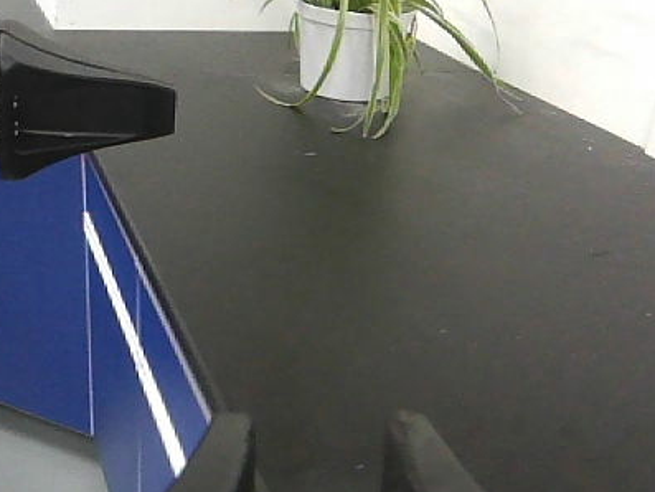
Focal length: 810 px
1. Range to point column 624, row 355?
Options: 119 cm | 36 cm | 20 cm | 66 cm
66 cm
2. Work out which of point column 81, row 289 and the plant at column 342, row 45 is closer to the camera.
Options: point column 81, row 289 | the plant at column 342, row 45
the plant at column 342, row 45
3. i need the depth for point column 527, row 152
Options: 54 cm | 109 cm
109 cm
